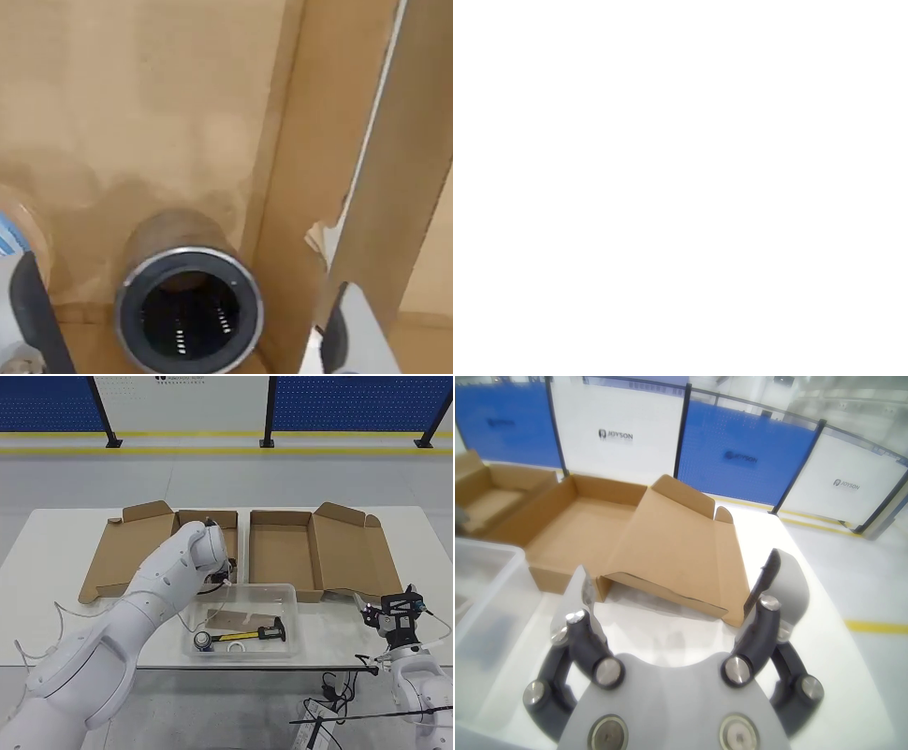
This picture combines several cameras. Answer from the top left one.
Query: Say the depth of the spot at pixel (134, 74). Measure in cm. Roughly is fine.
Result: 18 cm
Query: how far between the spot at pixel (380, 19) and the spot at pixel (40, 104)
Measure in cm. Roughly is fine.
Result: 13 cm
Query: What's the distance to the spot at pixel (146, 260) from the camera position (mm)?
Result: 125 mm
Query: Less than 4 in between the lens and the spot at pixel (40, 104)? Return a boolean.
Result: false
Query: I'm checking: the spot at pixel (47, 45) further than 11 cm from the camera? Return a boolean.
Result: true
